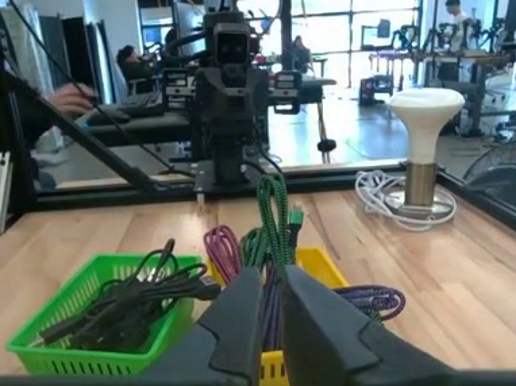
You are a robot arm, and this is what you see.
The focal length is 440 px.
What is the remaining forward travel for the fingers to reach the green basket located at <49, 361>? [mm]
Approx. 150 millimeters.
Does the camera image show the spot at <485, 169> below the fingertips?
No.
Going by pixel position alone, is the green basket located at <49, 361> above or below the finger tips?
In the frame, the green basket located at <49, 361> is below the finger tips.
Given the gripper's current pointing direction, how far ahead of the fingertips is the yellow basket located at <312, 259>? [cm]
27.5 centimeters.
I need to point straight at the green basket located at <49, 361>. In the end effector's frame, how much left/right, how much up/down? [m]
The in-plane displacement from the gripper axis to the green basket located at <49, 361> amounts to 0.136 meters to the left and 0.149 meters down.
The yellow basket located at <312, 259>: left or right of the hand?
The answer is right.
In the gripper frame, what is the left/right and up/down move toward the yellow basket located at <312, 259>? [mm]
You'd move 66 millimeters to the right and 134 millimeters down.
